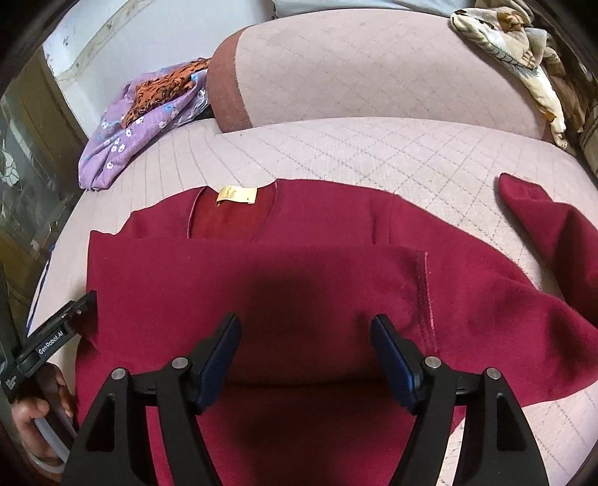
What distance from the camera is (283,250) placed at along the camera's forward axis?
0.168m

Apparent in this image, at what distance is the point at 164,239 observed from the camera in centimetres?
18.1

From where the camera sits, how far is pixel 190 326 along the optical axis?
0.475 feet

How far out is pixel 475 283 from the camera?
126 millimetres

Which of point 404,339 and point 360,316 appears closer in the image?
point 404,339

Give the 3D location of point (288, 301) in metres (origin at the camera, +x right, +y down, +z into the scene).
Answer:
(-0.010, 0.028, 0.145)

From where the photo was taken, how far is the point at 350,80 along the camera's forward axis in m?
0.285

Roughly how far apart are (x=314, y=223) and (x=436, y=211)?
0.360ft

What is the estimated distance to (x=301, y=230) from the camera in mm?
186

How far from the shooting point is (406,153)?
228mm

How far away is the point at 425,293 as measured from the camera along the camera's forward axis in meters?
0.123

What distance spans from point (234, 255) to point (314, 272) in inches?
2.46

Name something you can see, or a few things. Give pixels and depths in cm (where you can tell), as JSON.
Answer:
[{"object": "patterned cloth", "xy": [505, 49]}, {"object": "yellow label", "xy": [236, 195], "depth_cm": 22.1}]

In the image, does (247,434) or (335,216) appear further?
(335,216)

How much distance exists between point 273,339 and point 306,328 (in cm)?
2.2

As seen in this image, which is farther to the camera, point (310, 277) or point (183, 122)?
point (183, 122)

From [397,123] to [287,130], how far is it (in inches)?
6.55

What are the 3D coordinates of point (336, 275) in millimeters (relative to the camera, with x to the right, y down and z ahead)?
(21, 13, 149)
